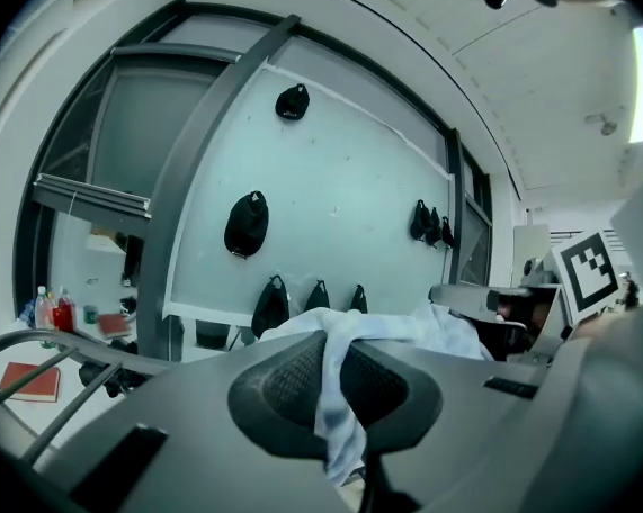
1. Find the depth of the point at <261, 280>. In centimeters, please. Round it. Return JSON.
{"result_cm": 66}
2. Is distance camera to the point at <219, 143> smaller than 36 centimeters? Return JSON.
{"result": false}
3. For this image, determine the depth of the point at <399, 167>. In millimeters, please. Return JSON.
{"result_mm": 918}
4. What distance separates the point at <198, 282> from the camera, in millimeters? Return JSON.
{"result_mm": 567}
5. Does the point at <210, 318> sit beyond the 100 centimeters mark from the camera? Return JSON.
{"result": false}
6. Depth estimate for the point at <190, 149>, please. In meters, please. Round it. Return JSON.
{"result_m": 0.44}
